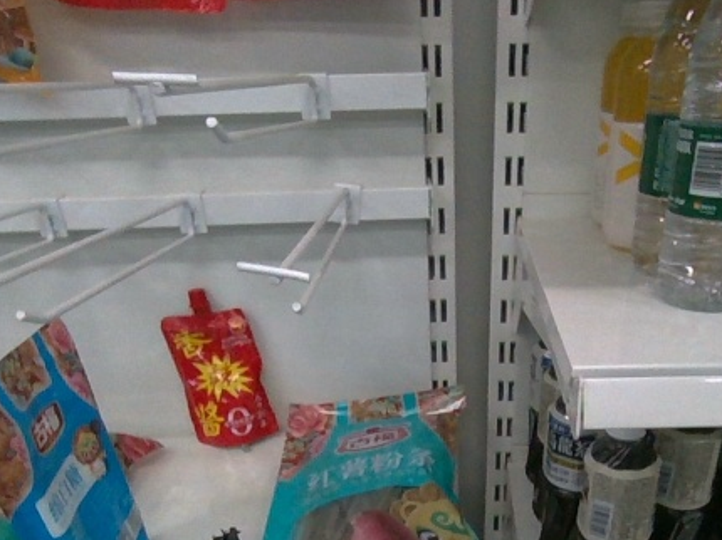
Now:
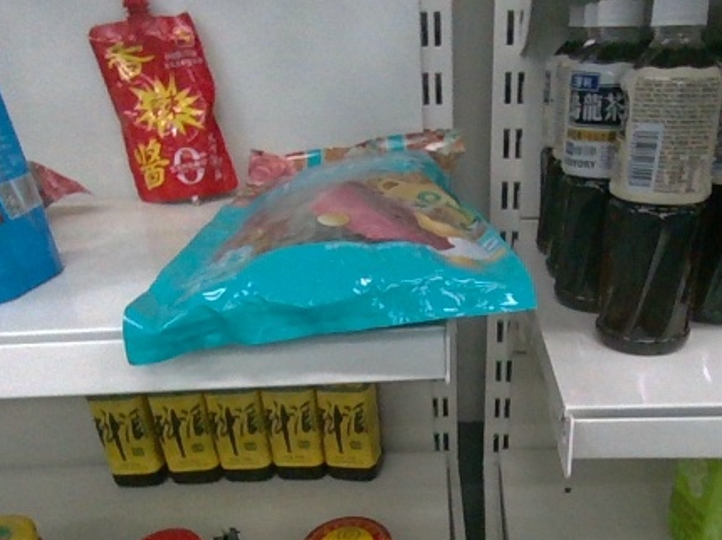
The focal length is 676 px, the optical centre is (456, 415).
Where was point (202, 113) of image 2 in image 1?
[251, 380]
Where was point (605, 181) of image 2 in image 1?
[575, 496]
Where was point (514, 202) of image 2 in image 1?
[507, 431]
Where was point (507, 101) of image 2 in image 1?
[501, 361]
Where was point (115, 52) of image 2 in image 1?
[181, 337]
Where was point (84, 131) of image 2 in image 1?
[153, 390]
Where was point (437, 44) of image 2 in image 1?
[444, 320]
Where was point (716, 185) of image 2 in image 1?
[660, 505]
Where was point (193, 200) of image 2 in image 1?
[243, 446]
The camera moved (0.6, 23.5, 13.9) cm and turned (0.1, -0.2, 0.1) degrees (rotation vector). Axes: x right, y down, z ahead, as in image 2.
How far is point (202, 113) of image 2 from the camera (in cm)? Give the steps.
Match in image 1: (251, 380)
Lens distortion: small
With the camera's turn undone = (251, 380) rotated by (-0.1, 0.2, -0.1) degrees = (254, 382)
Disparity in y = 382 - 113 = 269 px
Pixels from centre = 382 - 415 = -33 px
Depth = (focal length · move down - pixels from centre · move ahead) / disparity = (676 · 23.5 - (-33) · 13.9) / 269 = (15886 - (-458.7)) / 269 = 16344.7 / 269 = 60.8 cm
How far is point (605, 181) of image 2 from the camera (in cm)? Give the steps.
Match in image 1: (575, 496)
Lens distortion: small
With the camera's turn undone = (575, 496) rotated by (-0.1, 0.2, -0.1) degrees = (578, 497)
Disparity in y = 497 - 181 = 316 px
Pixels from centre = 497 - 415 = 82 px
Depth = (focal length · move down - pixels from centre · move ahead) / disparity = (676 · 23.5 - 82 · 13.9) / 316 = (15886 - 1139.8) / 316 = 14746.2 / 316 = 46.7 cm
